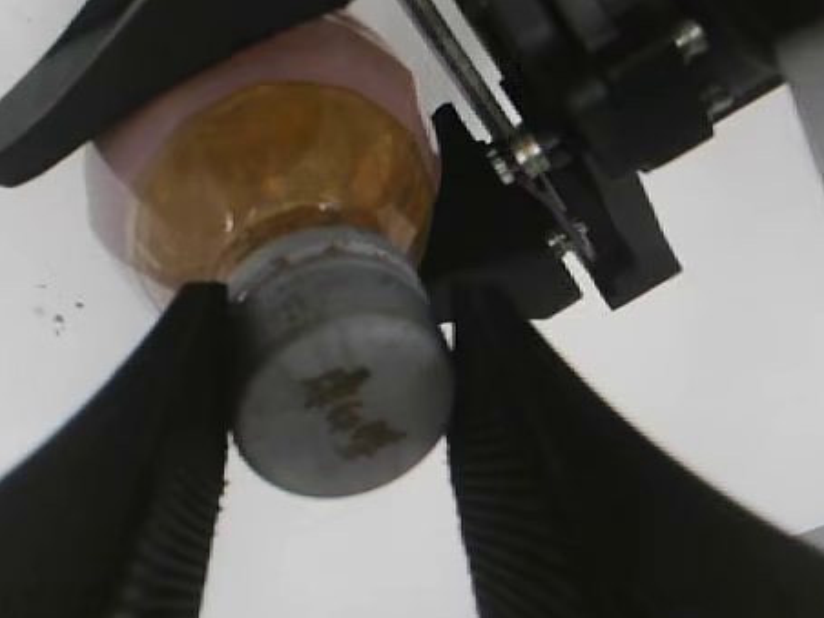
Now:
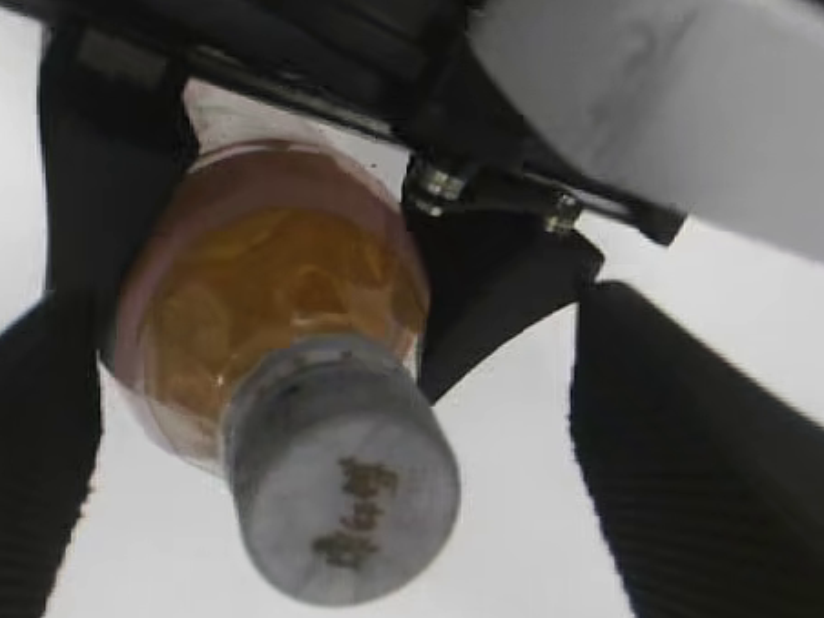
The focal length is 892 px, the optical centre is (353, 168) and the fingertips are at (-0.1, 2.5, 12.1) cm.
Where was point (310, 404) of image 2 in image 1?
[344, 293]
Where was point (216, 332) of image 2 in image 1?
[237, 181]
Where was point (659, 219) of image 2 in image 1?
[621, 282]
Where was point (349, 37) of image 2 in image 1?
out of view
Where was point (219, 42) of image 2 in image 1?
out of view
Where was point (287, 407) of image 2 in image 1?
[320, 288]
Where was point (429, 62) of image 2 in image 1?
[614, 42]
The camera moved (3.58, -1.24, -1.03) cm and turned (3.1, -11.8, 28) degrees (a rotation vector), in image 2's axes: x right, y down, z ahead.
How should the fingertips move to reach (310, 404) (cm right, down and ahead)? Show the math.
Match in image 1: (344, 293)
Lens distortion: small
With the camera's turn undone = (344, 293) rotated by (-3.1, 11.8, -28) degrees = (598, 289)
Parallax in x = 598 - 310 = 288 px
Pixels from centre = 598 - 353 = 245 px
Depth = (focal length × move right - pixels from centre × move ahead) / parallax = (892 × 3.58 - 245 × (-1.03)) / 288 = (3193.36 - (-252.35)) / 288 = 3445.71 / 288 = 12.0 cm
Right of the camera = (x - centre x) × depth / focal length = (310 - 353) × 12.0 / 892 = -0.6 cm
Down from the camera = (y - centre y) × depth / focal length = (404 - 168) × 12.0 / 892 = 3.2 cm
Offset = (right, down, depth) - fingertips = (-0.6, 3.2, 12.0) - (-0.1, 2.5, 12.1) = (-0.5, 0.7, -0.1) cm
If I closed now, would that point be between the fingertips? yes
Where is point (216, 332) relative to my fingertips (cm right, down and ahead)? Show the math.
Match in image 1: (237, 181)
Lens distortion: small
With the camera's turn undone = (237, 181) rotated by (-3.1, 11.8, -28) degrees = (446, 236)
Parallax in x = 446 - 216 = 230 px
Pixels from centre = 446 - 353 = 93 px
Depth = (focal length × move right - pixels from centre × move ahead) / parallax = (892 × 3.58 - 93 × (-1.03)) / 230 = (3193.36 - (-95.79)) / 230 = 3289.15 / 230 = 14.3 cm
Right of the camera = (x - centre x) × depth / focal length = (216 - 353) × 14.3 / 892 = -2.2 cm
Down from the camera = (y - centre y) × depth / focal length = (332 - 168) × 14.3 / 892 = 2.6 cm
Offset = (right, down, depth) - fingertips = (-2.2, 2.6, 14.3) - (-0.1, 2.5, 12.1) = (-2.1, 0.1, 2.2) cm
If I closed now, would that point be between the fingertips? no
